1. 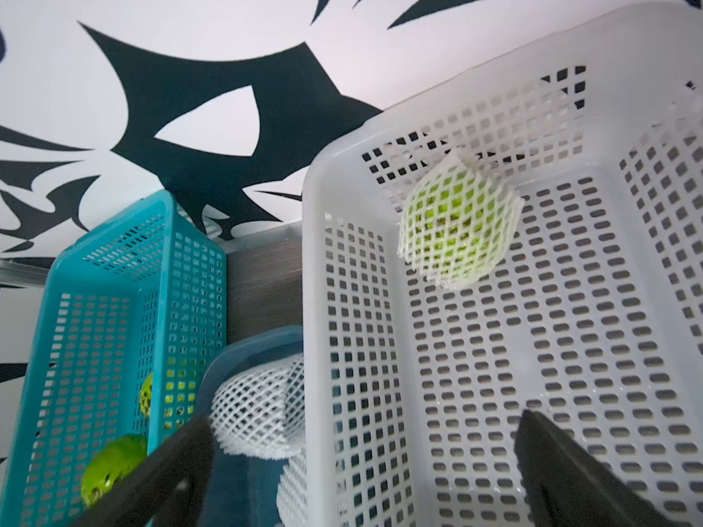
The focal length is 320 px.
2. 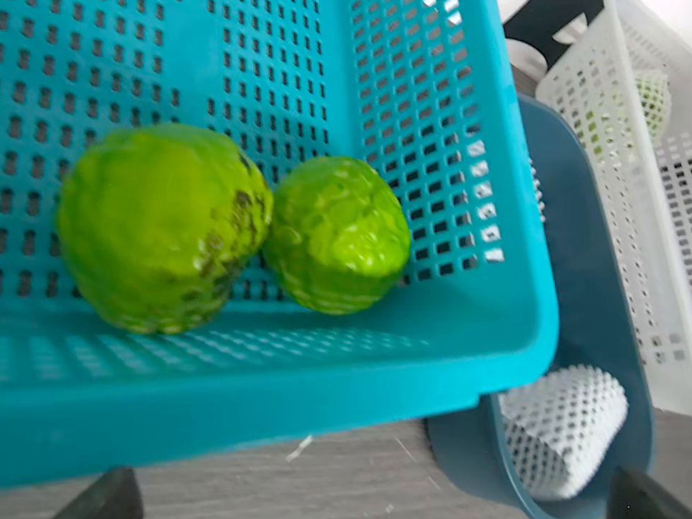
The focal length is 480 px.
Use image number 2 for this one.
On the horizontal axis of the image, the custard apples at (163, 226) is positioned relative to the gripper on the left.
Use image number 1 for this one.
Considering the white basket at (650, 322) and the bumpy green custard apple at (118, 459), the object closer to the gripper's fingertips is the white basket.
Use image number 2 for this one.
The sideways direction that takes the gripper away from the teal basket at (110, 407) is right.
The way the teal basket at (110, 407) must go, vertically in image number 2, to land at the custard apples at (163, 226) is up.
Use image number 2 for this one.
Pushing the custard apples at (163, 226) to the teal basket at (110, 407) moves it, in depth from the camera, closer
